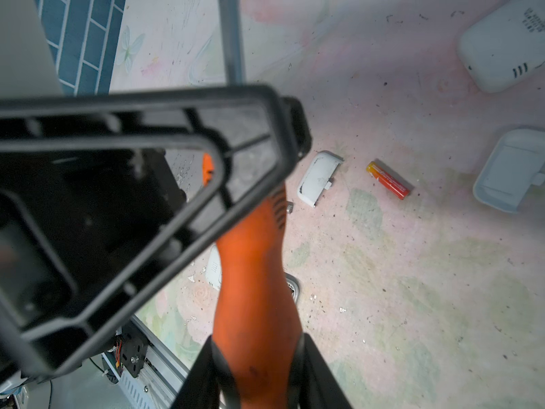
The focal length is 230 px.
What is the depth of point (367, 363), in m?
0.222
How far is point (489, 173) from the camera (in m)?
0.183
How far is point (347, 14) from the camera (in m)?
0.256
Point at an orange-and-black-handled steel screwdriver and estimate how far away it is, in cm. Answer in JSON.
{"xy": [249, 344], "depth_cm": 6.6}
